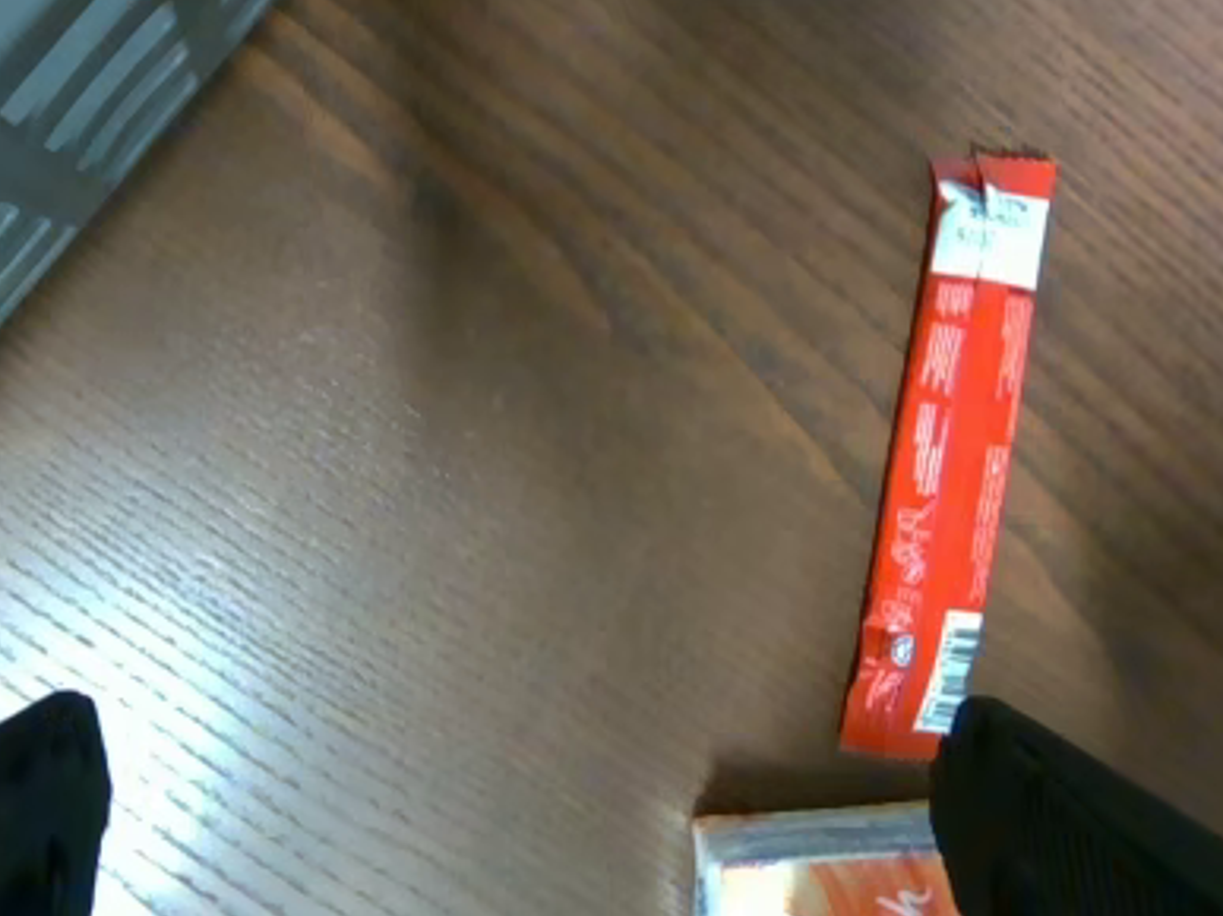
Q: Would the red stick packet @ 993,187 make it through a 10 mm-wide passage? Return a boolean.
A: False
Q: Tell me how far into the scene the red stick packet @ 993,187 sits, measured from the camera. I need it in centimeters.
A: 26.3 cm.
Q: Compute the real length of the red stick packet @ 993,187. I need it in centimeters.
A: 15.6 cm.
